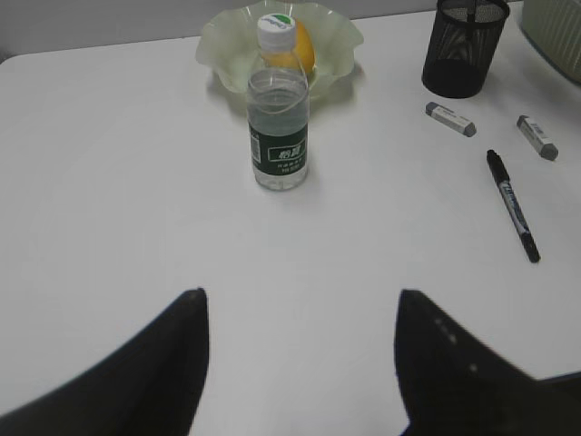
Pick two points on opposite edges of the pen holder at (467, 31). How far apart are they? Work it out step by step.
Actual size ≈ 7.3 cm
Edge pixels: (430, 39), (492, 52)
Size in pixels = sqrt((492 - 430)^2 + (52 - 39)^2) = 63 px
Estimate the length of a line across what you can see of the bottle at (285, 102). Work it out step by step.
Actual size ≈ 5.6 cm
Edge pixels: (247, 102), (309, 102)
Size in pixels = 309 - 247 = 62 px
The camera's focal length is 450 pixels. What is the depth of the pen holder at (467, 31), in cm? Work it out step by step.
Depth = focal length * actual size / size in pixels = 450 * 7.3 / 63 = 52.1 cm
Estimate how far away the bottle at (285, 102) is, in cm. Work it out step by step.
Depth = focal length * actual size / size in pixels = 450 * 5.6 / 62 = 40.6 cm
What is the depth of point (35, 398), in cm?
33.6
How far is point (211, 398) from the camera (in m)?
0.334
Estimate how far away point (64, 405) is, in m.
0.069
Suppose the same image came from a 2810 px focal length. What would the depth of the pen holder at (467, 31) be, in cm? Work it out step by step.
Depth = focal length * actual size / size in pixels = 2810 * 7.3 / 63 = 325.6 cm
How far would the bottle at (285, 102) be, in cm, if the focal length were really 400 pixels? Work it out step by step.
Depth = focal length * actual size / size in pixels = 400 * 5.6 / 62 = 36.1 cm
